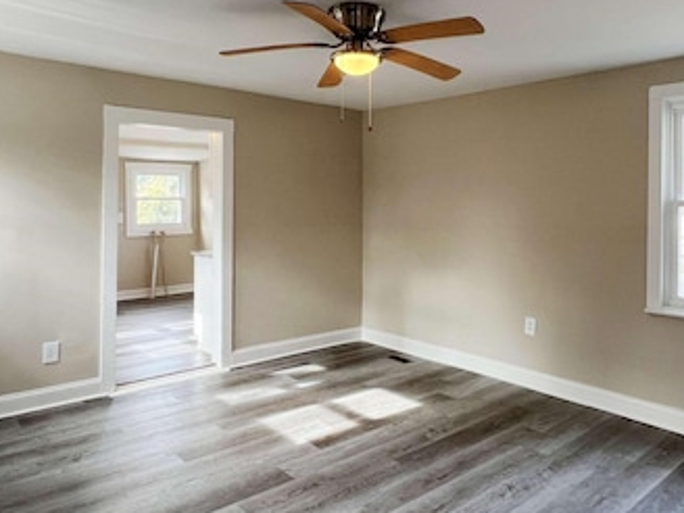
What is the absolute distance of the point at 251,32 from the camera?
2.99 metres

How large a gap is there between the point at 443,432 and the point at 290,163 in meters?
2.71

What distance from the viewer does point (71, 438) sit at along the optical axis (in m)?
3.45

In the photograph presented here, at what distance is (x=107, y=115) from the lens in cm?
398

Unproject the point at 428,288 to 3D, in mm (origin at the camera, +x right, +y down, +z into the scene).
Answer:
(805, 271, 4932)

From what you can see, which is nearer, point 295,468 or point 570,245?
point 295,468

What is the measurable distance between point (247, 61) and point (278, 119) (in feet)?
4.06

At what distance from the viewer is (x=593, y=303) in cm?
372

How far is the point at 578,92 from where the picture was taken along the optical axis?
3.67m

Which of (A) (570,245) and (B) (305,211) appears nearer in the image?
(A) (570,245)

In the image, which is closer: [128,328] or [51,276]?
[51,276]

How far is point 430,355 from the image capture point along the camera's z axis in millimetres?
4932

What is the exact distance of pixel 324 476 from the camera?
292 cm

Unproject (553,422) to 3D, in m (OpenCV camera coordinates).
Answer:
(1.38, 1.05, 3.53)

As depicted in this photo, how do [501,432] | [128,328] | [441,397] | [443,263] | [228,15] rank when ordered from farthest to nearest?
1. [128,328]
2. [443,263]
3. [441,397]
4. [501,432]
5. [228,15]

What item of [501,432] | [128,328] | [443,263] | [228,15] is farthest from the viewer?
[128,328]

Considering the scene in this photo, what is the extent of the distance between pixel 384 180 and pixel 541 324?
205cm

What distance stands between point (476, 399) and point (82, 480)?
8.08 ft

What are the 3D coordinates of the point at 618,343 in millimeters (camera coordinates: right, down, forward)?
(1876, 571, 3605)

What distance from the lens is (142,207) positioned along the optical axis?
27.2 feet

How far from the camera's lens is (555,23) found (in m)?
2.65

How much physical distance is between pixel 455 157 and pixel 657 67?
172 centimetres

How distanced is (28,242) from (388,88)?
281 centimetres
